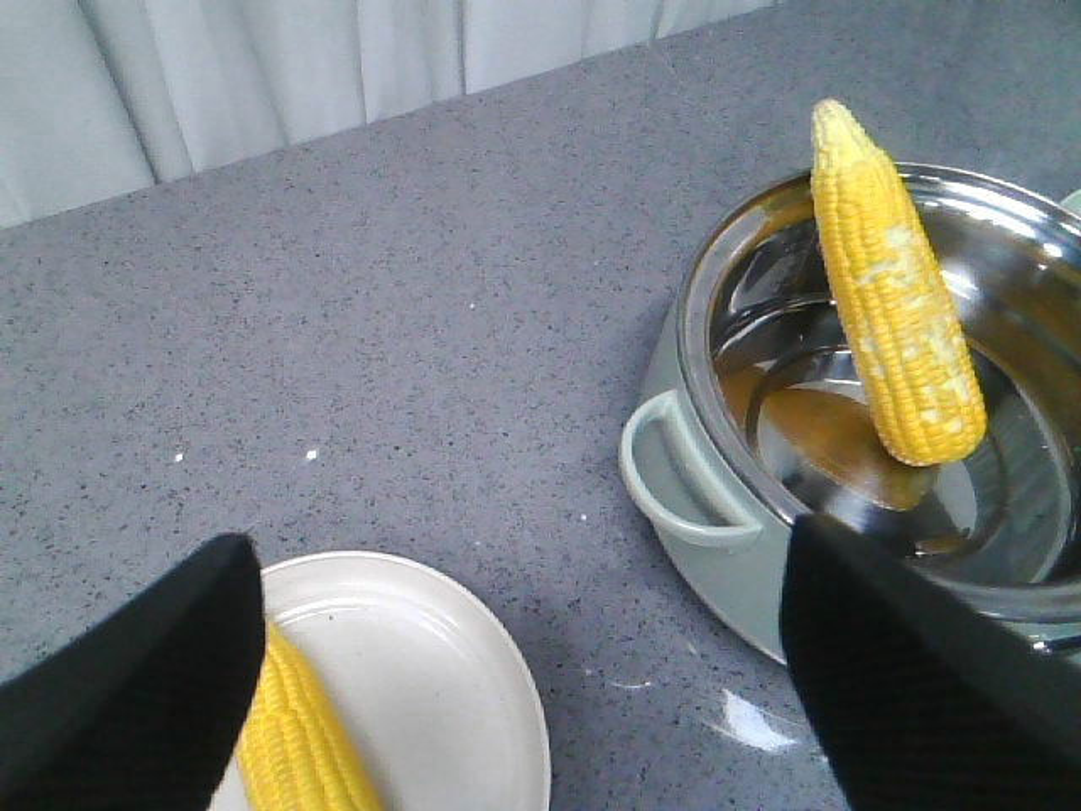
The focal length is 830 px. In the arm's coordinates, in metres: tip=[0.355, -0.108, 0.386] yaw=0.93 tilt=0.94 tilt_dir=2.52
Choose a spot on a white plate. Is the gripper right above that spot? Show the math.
White plate: pixel (458, 678)
Spot straight below the gripper: (522, 792)
Error right in the image ≈ -0.028 m
Error up in the image ≈ 0.046 m
Image right, in the arm's axes = (cos(yaw), sin(yaw)) = (cos(0.93), sin(0.93)) = (0.598, 0.802)
Image up, in the arm's axes = (-sin(yaw), cos(yaw)) = (-0.802, 0.598)
Move = error right × image right + error up × image up = -0.028 × (0.598, 0.802) + 0.046 × (-0.802, 0.598) = (-0.054, 0.005) m
Goal = tip + move = (0.355, -0.108) + (-0.054, 0.005) = (0.301, -0.103) m
Distance to move = √((-0.054)² + 0.005²) = 0.054 m
Lined up (within 0.02 m)? 0.054 ≥ 0.02, so no
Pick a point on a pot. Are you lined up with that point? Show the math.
Pot: pixel (710, 509)
Spot straight below the gripper: (522, 792)
Error right in the image ≈ 0.079 m
Error up in the image ≈ 0.098 m
Image right, in the arm's axes = (cos(yaw), sin(yaw)) = (cos(0.93), sin(0.93)) = (0.598, 0.802)
Image up, in the arm's axes = (-sin(yaw), cos(yaw)) = (-0.802, 0.598)
Move = error right × image right + error up × image up = 0.079 × (0.598, 0.802) + 0.098 × (-0.802, 0.598) = (-0.031, 0.122) m
Goal = tip + move = (0.355, -0.108) + (-0.031, 0.122) = (0.324, 0.014) m
Distance to move = √((-0.031)² + 0.122²) = 0.126 m
Lined up (within 0.02 m)? 0.126 ≥ 0.02, so no
